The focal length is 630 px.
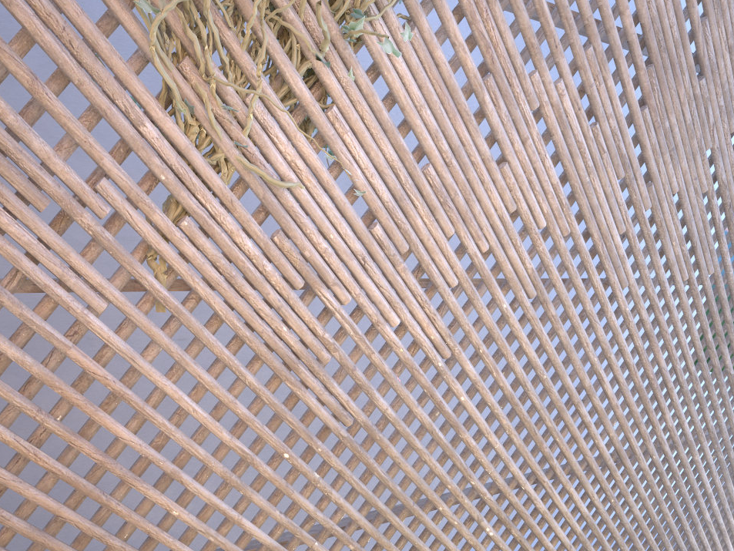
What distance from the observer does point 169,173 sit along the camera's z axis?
160 cm

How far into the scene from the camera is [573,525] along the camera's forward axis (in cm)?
261

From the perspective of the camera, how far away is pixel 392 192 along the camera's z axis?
198 centimetres

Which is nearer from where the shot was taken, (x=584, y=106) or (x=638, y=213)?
(x=638, y=213)

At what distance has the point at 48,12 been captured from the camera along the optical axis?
1.47 meters

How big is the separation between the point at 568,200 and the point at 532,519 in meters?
1.17

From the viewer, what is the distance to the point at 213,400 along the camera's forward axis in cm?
310

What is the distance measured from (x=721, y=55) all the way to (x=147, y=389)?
2616mm

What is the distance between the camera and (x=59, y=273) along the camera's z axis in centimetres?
145

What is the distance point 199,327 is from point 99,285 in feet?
0.80

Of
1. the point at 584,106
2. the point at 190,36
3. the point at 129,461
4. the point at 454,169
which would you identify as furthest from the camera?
the point at 584,106

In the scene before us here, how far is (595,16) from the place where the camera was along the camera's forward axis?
4.13 m

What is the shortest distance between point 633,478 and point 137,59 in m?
2.50

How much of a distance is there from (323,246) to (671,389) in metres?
1.95

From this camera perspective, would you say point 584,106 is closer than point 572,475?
No

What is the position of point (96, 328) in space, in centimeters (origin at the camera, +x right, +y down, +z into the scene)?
(-61, 11, 149)

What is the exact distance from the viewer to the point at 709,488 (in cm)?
329

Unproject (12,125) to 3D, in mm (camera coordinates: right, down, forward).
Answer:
(-684, -265, 1425)

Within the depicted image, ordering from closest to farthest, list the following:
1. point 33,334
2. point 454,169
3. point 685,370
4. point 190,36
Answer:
point 33,334
point 190,36
point 454,169
point 685,370

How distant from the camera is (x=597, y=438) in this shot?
2644mm

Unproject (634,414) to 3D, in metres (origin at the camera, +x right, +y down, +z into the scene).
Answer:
(1.18, 0.57, 2.79)

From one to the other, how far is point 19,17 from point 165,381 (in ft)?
2.34

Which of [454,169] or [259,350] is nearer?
[259,350]
